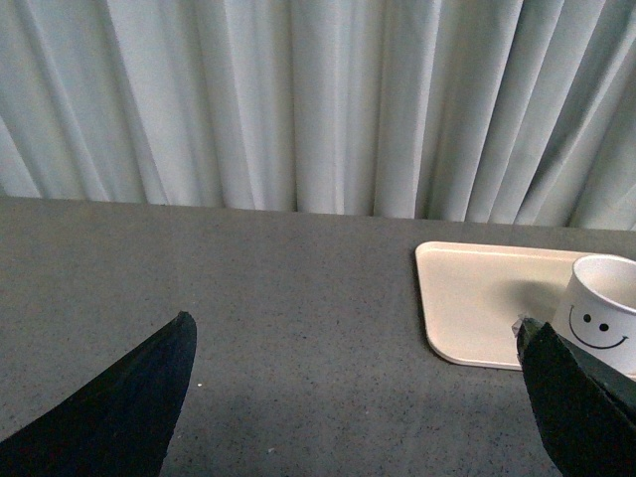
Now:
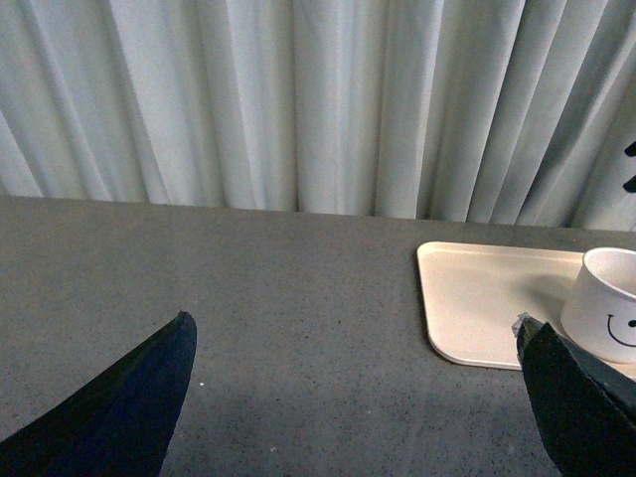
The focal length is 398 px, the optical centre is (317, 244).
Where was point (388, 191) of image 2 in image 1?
[386, 190]
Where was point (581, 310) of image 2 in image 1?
[580, 309]
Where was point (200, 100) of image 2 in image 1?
[198, 101]
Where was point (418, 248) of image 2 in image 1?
[417, 248]
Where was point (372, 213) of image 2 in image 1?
[370, 212]
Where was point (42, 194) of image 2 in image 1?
[40, 195]
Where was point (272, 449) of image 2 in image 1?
[270, 450]
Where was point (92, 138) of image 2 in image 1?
[91, 139]
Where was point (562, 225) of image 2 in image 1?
[561, 224]
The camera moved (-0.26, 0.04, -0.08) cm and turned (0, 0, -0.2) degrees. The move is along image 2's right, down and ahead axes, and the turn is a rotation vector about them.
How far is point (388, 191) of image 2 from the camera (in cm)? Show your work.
Match in image 1: (386, 190)
Lens distortion: small
With the camera's turn undone = (386, 190) rotated by (0, 0, 0.2) degrees = (386, 190)
Shift in x = 386 − 388 = -2 px, too small to triangulate
Estimated depth ≈ 65.4 cm
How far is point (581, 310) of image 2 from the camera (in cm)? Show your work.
Match in image 1: (580, 309)
Lens distortion: small
With the camera's turn undone = (580, 309) rotated by (0, 0, 0.2) degrees = (580, 310)
Shift in x = 580 − 581 = -1 px, too small to triangulate
Estimated depth ≈ 38.1 cm
